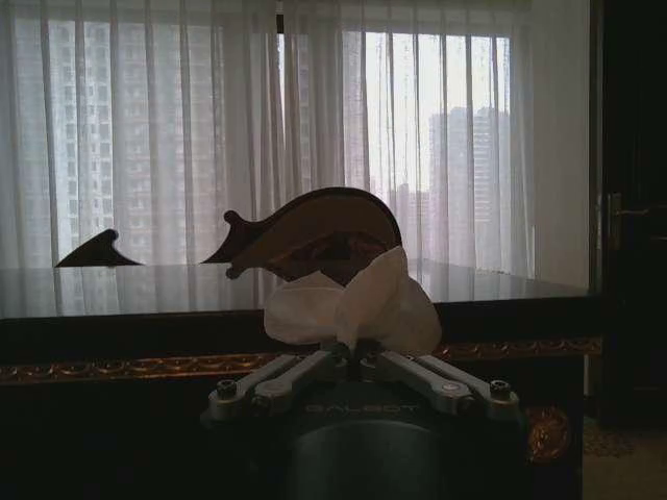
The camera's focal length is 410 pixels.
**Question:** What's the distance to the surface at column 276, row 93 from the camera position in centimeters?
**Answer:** Approx. 248 centimeters

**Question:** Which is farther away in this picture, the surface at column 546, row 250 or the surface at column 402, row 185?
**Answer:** The surface at column 402, row 185

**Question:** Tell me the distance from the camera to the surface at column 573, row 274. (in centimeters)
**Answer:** Approx. 188 centimeters

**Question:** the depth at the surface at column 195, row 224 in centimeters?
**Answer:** Approx. 243 centimeters

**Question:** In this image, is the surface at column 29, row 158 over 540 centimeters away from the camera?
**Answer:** Nope

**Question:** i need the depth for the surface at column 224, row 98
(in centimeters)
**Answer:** Approx. 244 centimeters

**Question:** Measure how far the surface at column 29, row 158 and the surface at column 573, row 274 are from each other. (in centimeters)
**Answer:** Approx. 295 centimeters

